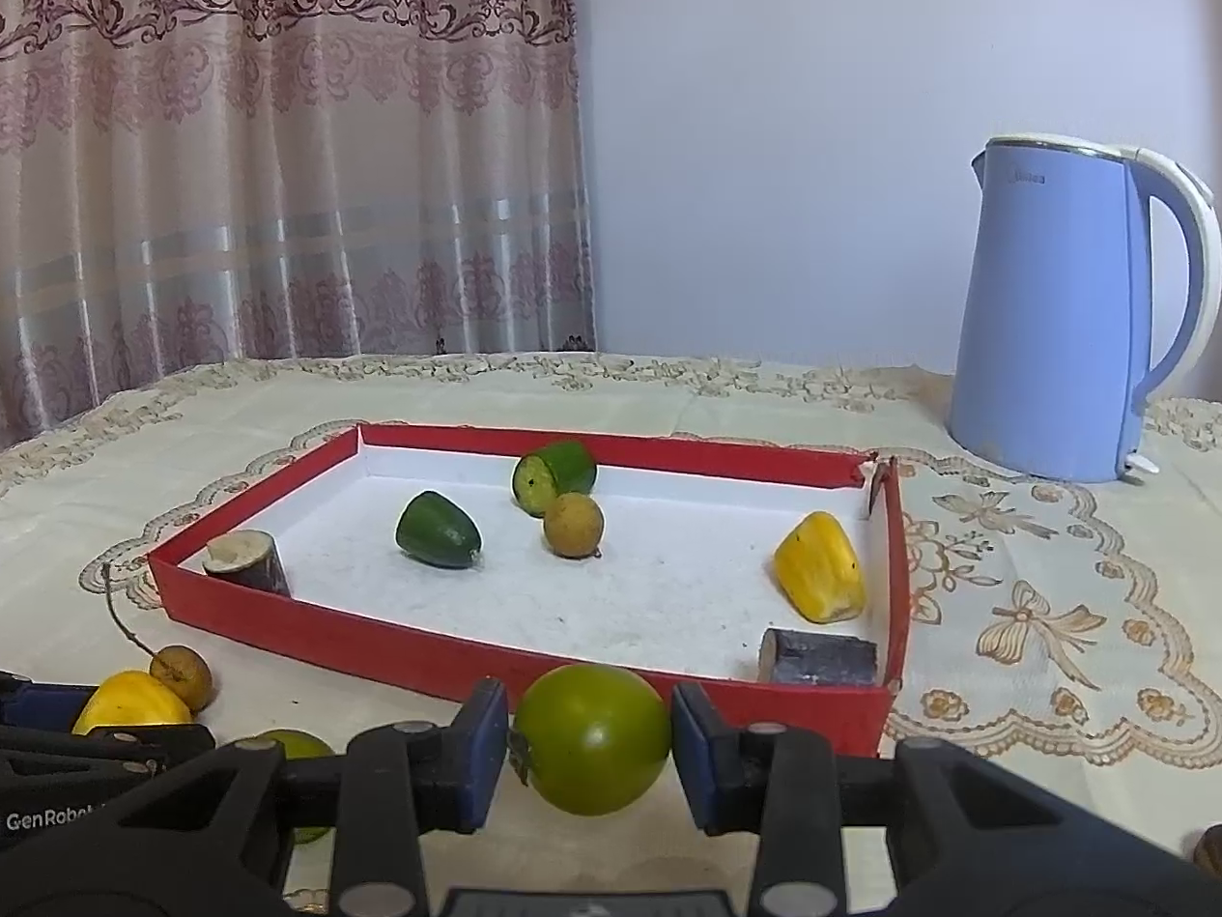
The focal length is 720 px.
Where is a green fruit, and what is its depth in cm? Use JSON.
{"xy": [590, 729], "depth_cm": 12.4}
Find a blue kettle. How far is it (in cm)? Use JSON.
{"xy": [1057, 376], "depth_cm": 39.6}
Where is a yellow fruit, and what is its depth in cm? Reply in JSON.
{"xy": [815, 558], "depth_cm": 28.3}
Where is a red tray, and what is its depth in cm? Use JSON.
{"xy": [435, 664], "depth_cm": 24.2}
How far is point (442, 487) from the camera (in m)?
0.42
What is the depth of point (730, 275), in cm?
126.4
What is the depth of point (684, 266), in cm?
131.0
